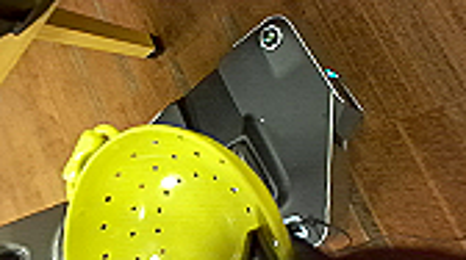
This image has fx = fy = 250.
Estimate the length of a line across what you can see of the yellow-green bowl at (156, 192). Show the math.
Real size ≈ 11.7 cm
Endpoints: (67, 192), (267, 192)
Size in pixels = 267 − 67 = 200 px
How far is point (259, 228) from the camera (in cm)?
14.7
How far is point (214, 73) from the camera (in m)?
0.756
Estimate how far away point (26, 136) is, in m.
1.924
